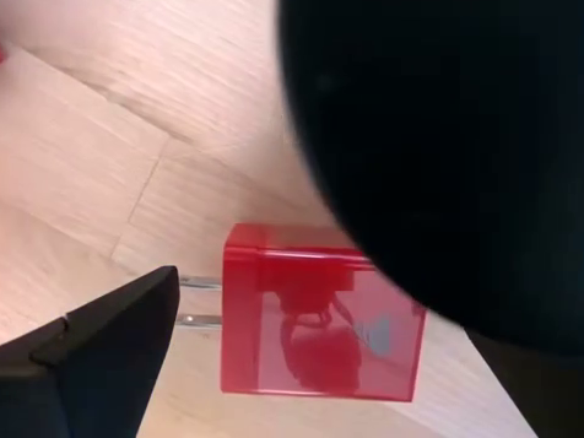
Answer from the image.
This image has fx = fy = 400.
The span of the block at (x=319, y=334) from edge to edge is 5.5 cm.
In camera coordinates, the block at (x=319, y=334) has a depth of 10.9 cm.
